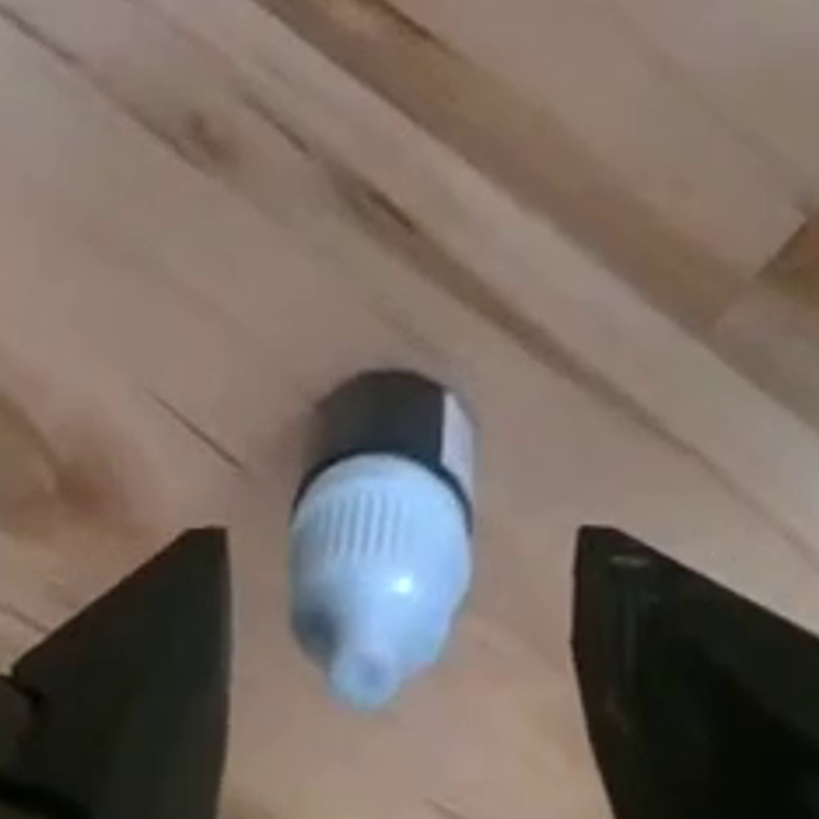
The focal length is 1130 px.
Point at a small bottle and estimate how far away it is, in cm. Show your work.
Location: (383, 502)
Endpoints: (292, 540), (470, 540)
Size in pixels = 470 - 292 = 178 px
True size ≈ 1.7 cm
Distance = focal length * true size / size in pixels = 1130 * 1.7 / 178 = 10.8 cm
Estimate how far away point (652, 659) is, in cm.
8.4
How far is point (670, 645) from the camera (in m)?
0.081
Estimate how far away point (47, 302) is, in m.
0.137
